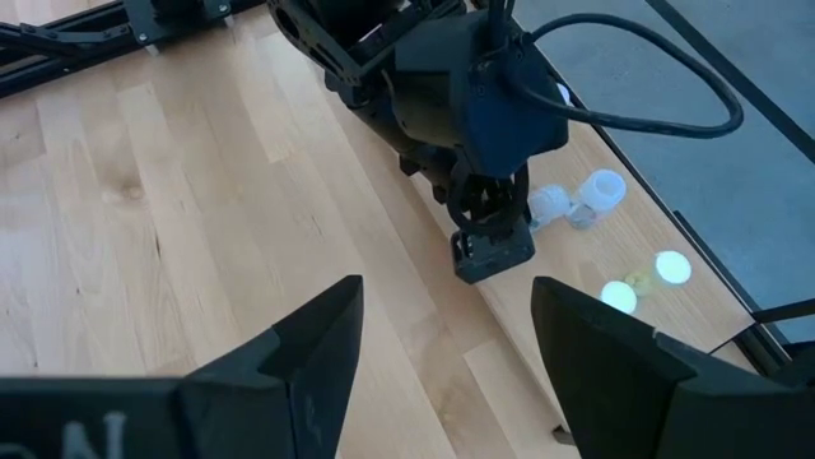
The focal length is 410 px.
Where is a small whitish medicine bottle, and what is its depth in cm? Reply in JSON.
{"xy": [601, 191], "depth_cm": 34.3}
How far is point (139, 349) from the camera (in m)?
0.406
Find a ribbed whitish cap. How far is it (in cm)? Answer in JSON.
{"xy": [671, 265], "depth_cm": 32.2}
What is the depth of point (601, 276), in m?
0.372
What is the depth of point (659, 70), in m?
1.578
